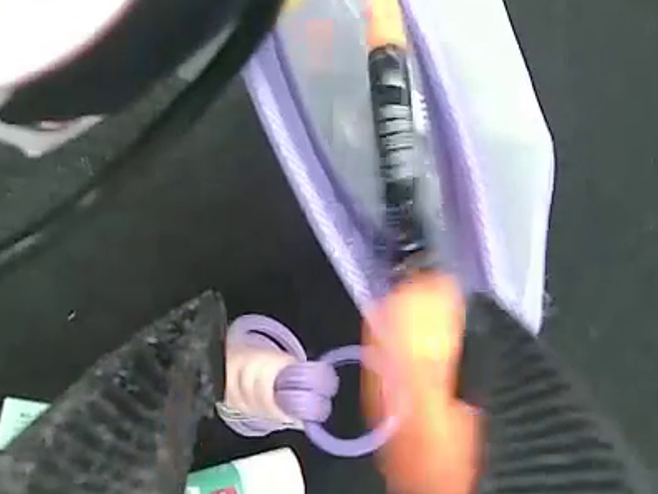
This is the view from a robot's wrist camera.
### What is the depth value of point column 373, row 486?
A: 448 mm B: 292 mm
B

### What's the as-the-crow-flies distance from point column 604, row 372 to point column 136, row 224?
A: 294 mm B: 208 mm C: 147 mm D: 416 mm
B

### Less than 420 mm between the lens and point column 604, row 372?
A: No B: Yes
B

### Say the depth of point column 275, row 284.
A: 437 mm B: 287 mm
B

### What's the 3D distance point column 373, row 486 to point column 173, row 276?
A: 111 mm B: 77 mm C: 37 mm D: 54 mm
A

### Let me know the depth of point column 327, row 256.
A: 174 mm B: 297 mm
B

